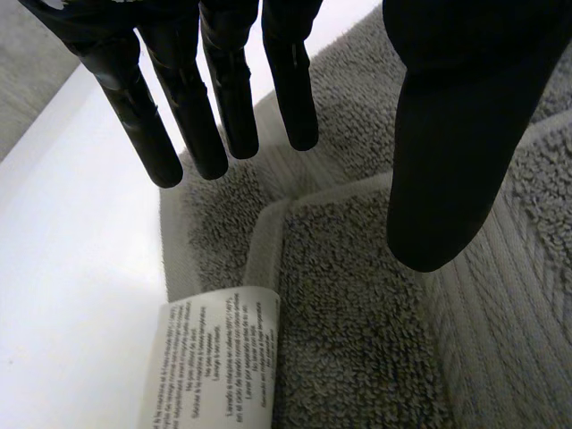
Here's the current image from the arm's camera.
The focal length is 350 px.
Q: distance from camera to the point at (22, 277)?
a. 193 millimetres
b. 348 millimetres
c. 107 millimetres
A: b
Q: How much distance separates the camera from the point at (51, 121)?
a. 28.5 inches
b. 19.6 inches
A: b
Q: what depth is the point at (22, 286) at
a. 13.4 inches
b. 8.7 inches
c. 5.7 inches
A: a
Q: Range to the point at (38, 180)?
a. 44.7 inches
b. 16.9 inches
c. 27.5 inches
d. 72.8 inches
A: b
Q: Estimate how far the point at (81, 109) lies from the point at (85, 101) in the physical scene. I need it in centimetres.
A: 1.6 centimetres.
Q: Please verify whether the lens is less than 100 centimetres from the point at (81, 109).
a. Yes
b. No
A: a
